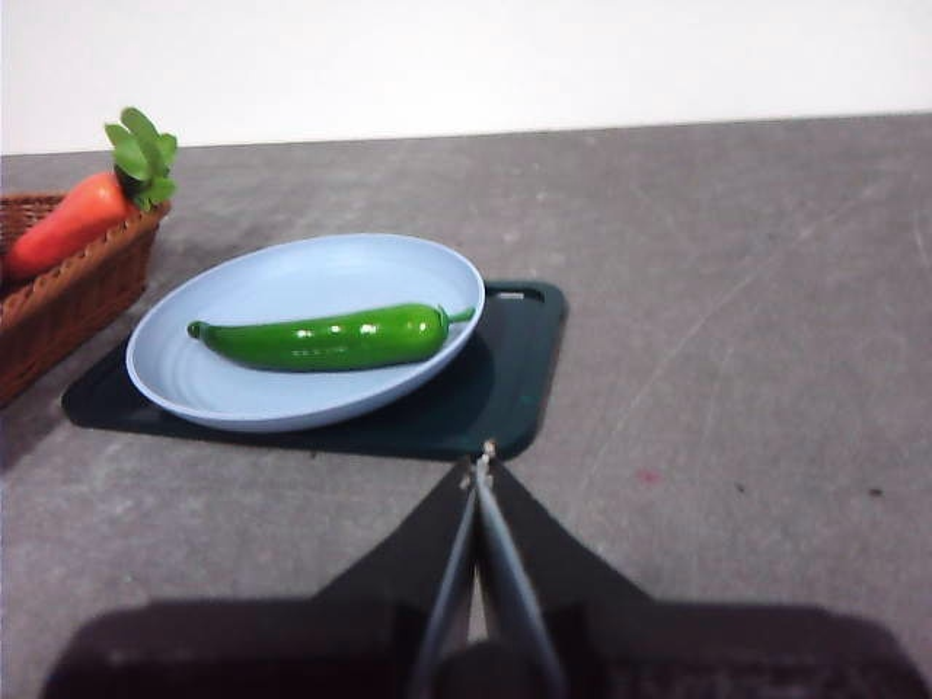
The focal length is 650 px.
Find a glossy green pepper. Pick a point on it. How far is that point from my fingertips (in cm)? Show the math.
Where the fingertips would meet: pixel (482, 505), depth ≈ 12.3 cm
Glossy green pepper: pixel (328, 337), depth ≈ 34.9 cm
Forward = object depth − fingertip depth = 34.9 − 12.3 = 22.6 cm
Right of the fingertips ≈ -8.0 cm
Down from the fingertips ≈ -3.5 cm
Total distance = √(forward² + right² + down²) = √(22.6² + (-8.0)² + (-3.5)²) = 24.2 cm
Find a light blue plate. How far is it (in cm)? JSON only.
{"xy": [241, 284], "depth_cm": 43.4}
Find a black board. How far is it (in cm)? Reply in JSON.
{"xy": [510, 358], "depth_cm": 36.7}
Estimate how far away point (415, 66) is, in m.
0.704
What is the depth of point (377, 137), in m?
0.754
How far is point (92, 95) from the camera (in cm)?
78.2
